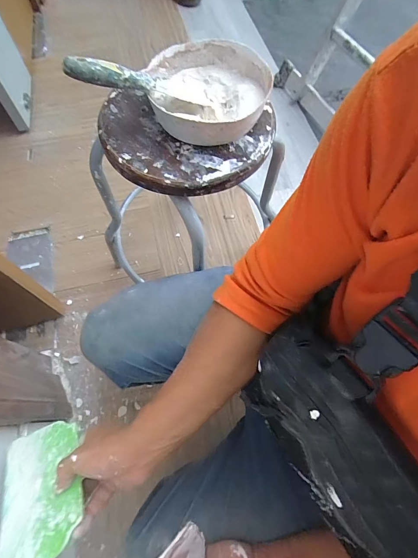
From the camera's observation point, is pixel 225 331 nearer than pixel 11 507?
Yes

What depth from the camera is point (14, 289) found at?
1.978 feet

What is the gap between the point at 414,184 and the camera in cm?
17.3

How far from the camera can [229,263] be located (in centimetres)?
89.4

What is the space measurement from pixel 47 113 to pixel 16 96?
122 millimetres

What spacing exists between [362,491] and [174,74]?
52.3cm

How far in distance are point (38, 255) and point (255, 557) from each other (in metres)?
0.815

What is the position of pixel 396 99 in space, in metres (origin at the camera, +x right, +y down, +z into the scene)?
(0.100, -0.097, 0.167)

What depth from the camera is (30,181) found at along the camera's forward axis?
38.35 inches

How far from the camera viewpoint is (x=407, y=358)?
191 millimetres

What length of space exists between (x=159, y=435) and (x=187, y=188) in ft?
0.985

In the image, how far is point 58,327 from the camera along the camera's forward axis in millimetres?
803

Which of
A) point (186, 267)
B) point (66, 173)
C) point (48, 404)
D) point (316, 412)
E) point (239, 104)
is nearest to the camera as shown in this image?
point (316, 412)

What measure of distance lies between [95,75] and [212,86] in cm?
18.2

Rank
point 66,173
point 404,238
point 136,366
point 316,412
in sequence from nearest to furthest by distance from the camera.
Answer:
point 404,238, point 316,412, point 136,366, point 66,173

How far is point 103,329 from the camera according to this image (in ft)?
1.576

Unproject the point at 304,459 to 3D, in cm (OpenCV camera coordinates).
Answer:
(7.3, 13.7, 25.9)

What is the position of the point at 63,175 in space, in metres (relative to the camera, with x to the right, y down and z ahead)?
(-0.470, -0.336, 0.974)

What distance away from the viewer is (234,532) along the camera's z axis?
40.2 centimetres

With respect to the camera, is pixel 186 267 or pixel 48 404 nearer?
pixel 48 404

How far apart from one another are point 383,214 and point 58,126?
117.4cm

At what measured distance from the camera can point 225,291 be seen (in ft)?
1.214

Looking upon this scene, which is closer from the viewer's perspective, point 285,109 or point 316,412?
point 316,412
